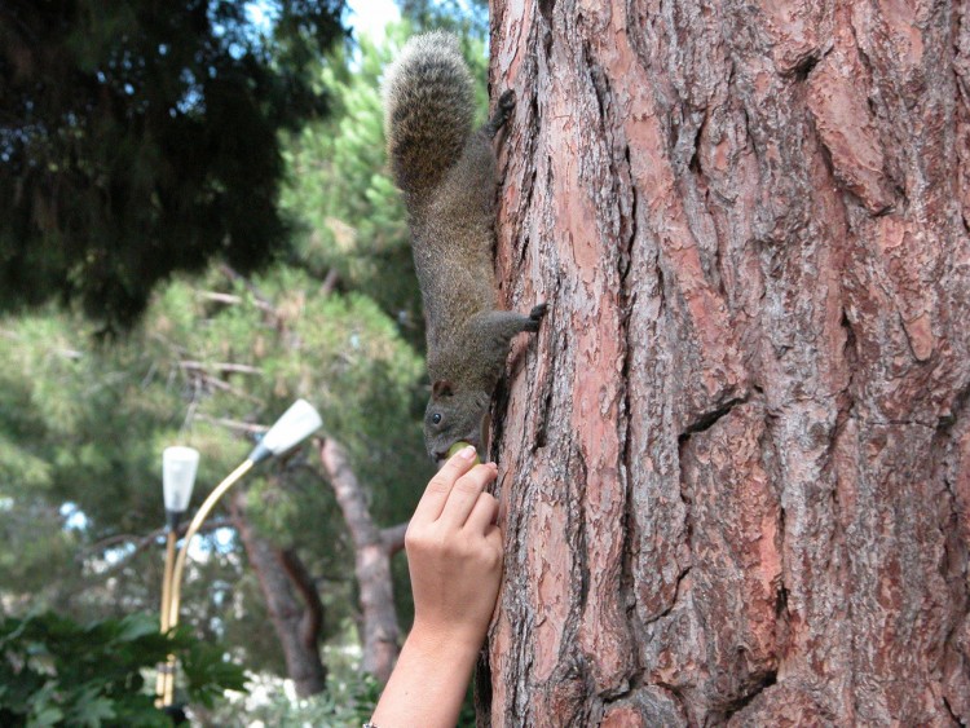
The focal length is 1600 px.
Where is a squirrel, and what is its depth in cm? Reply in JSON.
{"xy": [453, 233], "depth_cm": 135.8}
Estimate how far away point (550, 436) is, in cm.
97.8
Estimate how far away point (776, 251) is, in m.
0.895
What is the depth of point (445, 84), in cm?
137.4
